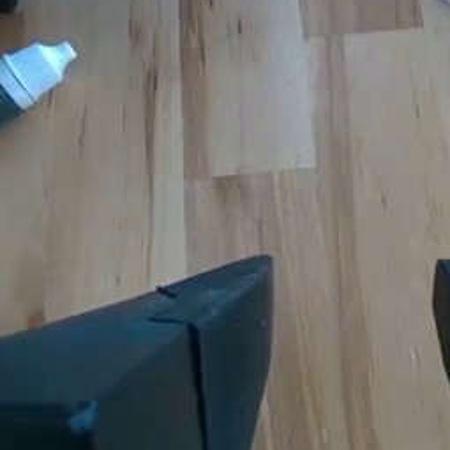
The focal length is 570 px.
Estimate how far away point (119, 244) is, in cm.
18.1
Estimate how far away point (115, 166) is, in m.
0.19
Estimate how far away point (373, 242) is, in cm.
18.0
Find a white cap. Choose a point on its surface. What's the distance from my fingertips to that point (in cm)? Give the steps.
Where the fingertips would meet: pixel (362, 281), depth ~ 10.9 cm
White cap: pixel (27, 69), depth ~ 18.5 cm
Forward = object depth - fingertip depth = 18.5 - 10.9 = 7.6 cm
Right of the fingertips ~ -10.1 cm
Down from the fingertips ~ -5.6 cm
Distance = sqrt(forward**2 + right**2 + down**2) = sqrt(7.6**2 + (-10.1)**2 + (-5.6)**2) = 13.8 cm
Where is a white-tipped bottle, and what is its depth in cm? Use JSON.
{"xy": [0, 90], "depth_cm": 18.2}
